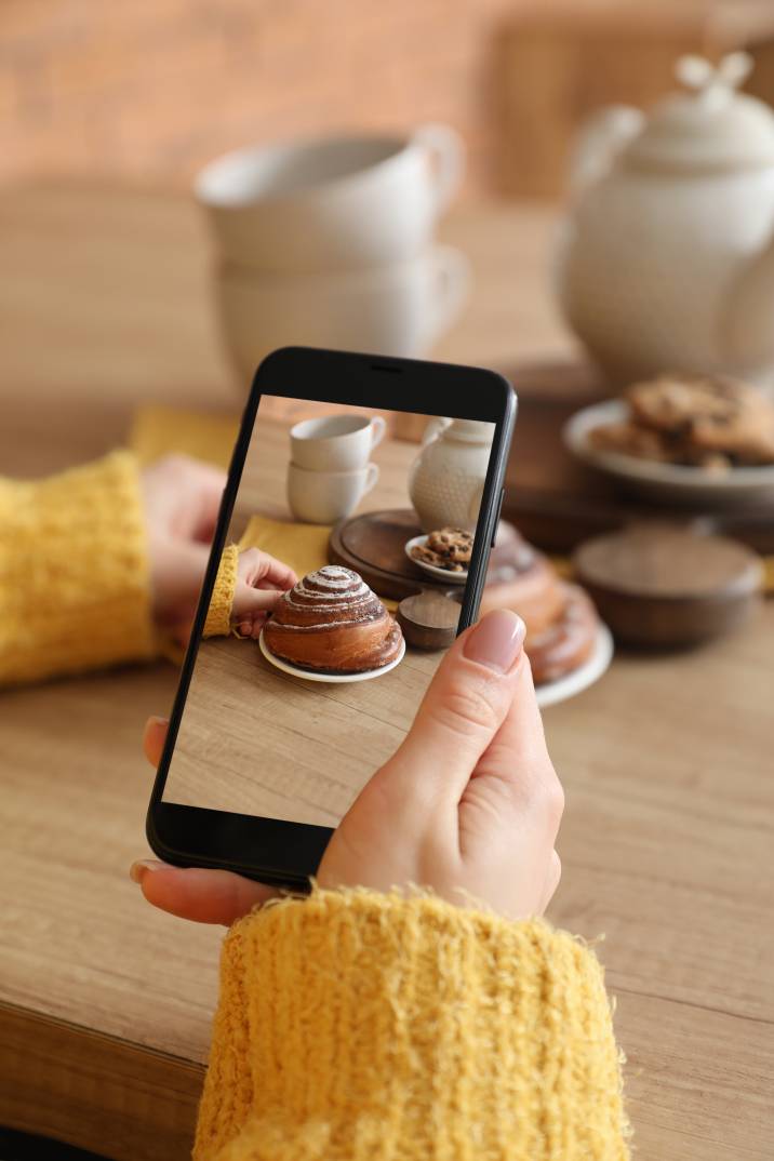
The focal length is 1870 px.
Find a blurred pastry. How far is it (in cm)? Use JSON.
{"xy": [541, 606], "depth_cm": 65.4}
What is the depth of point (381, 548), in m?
0.523
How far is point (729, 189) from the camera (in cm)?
78.5
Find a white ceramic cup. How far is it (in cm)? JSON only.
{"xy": [331, 199], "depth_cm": 80.6}
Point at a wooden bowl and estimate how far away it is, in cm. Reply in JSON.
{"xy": [668, 584], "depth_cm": 67.9}
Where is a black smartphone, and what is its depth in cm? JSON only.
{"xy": [343, 602], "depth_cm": 52.1}
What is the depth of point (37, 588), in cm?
67.8
